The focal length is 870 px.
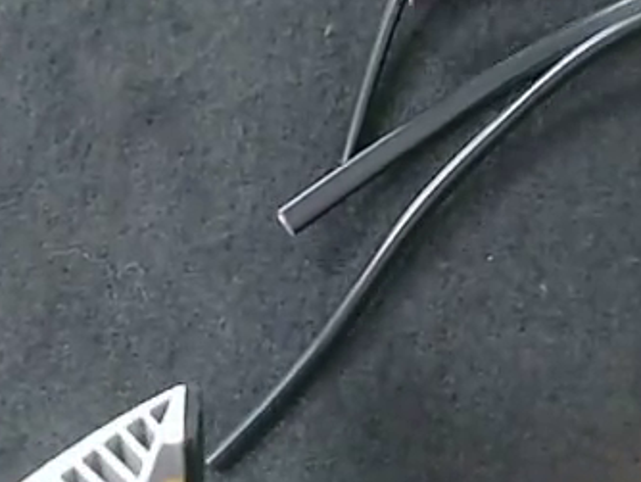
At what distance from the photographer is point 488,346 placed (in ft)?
0.502

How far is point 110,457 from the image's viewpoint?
108 mm

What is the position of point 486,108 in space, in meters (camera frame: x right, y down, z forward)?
(0.030, -0.024, 0.165)

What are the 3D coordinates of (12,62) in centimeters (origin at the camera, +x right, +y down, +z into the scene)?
(-6.8, -4.0, 19.0)

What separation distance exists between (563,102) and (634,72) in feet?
0.042

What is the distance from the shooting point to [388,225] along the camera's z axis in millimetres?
163

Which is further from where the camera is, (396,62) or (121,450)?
(396,62)

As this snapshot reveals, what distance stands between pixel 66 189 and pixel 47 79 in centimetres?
2.7

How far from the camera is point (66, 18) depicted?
191 millimetres

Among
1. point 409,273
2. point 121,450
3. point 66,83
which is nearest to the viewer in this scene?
point 121,450

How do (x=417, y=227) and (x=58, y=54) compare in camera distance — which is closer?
(x=417, y=227)

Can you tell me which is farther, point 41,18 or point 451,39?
point 41,18

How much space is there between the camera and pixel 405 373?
15.4cm

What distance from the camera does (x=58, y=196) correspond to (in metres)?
0.179

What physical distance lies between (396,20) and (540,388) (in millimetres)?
73

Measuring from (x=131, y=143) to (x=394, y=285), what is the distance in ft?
0.206

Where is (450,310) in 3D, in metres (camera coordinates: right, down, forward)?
(0.023, 0.012, 0.156)

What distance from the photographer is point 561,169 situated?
15.9cm

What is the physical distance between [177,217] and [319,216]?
0.029m

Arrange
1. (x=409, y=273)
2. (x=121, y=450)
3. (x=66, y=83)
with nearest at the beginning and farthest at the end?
(x=121, y=450) → (x=409, y=273) → (x=66, y=83)

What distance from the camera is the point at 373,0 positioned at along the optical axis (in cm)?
17.6

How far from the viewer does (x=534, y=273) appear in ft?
0.509

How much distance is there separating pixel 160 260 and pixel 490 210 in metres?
0.063
